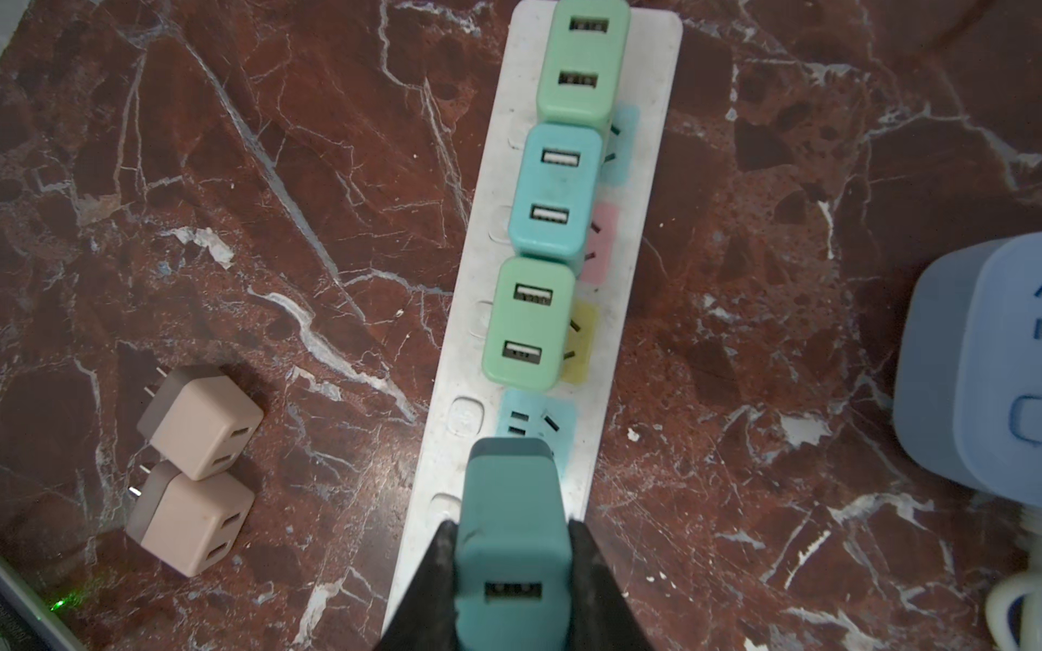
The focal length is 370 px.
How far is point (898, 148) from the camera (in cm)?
17.5
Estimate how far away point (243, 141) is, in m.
0.23
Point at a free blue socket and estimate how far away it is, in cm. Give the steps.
Pixel: (536, 416)
Opposite edges: (497, 423), (573, 440)
Apparent span = √((573 - 497)² + (440 - 423)²) = 78 px
Real span ≈ 3.4 cm
Distance = focal length · real span / apparent span = 370 · 3.4 / 78 = 16.1 cm
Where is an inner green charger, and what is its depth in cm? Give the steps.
Pixel: (527, 324)
Opposite edges: (491, 316), (568, 331)
Apparent span = √((568 - 491)² + (331 - 316)²) = 78 px
Real span ≈ 2.6 cm
Distance = focal length · real span / apparent span = 370 · 2.6 / 78 = 12.3 cm
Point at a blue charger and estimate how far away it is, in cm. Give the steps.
Pixel: (555, 191)
Opposite edges: (542, 258), (568, 125)
Apparent span = √((568 - 542)² + (258 - 125)²) = 136 px
Real span ≈ 4.2 cm
Distance = focal length · real span / apparent span = 370 · 4.2 / 136 = 11.4 cm
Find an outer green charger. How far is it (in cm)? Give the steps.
Pixel: (584, 61)
Opposite edges: (545, 54), (621, 68)
Apparent span = √((621 - 545)² + (68 - 54)²) = 77 px
Real span ≈ 2.6 cm
Distance = focal length · real span / apparent span = 370 · 2.6 / 77 = 12.5 cm
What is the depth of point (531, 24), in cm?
17.2
